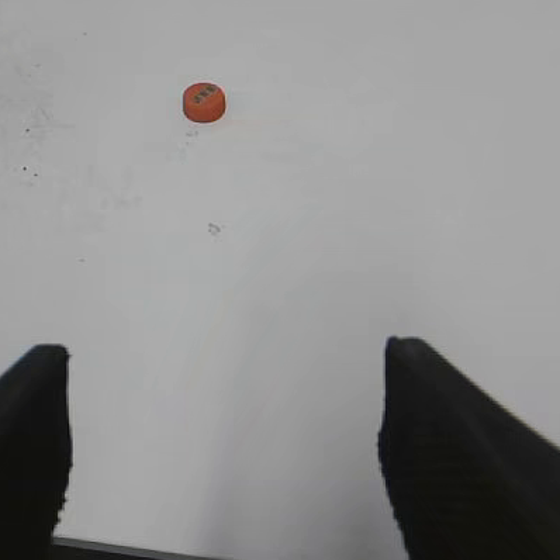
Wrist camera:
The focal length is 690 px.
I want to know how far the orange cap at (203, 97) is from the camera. 46.9 cm.
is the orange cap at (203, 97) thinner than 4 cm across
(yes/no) Yes.
